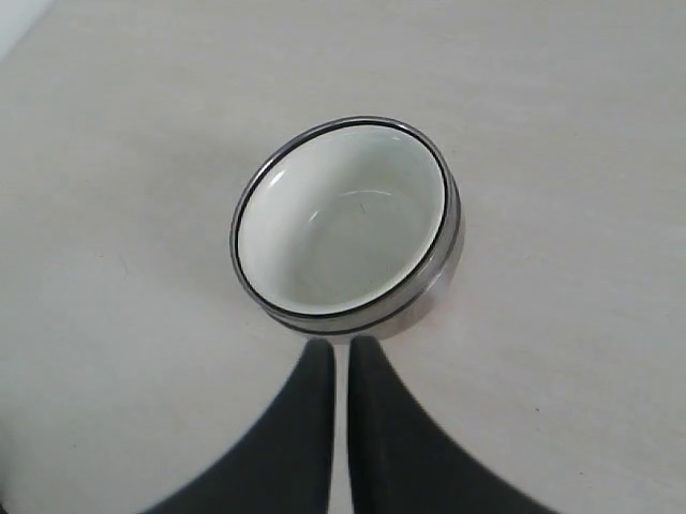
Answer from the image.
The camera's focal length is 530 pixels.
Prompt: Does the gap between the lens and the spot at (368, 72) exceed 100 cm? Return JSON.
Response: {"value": false}

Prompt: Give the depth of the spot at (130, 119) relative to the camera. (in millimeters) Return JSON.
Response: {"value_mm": 582}

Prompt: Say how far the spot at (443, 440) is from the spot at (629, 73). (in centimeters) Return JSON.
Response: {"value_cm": 39}

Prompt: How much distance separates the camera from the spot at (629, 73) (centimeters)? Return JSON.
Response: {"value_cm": 38}

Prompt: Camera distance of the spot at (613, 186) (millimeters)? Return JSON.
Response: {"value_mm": 339}

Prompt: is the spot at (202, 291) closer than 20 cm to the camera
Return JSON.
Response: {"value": false}

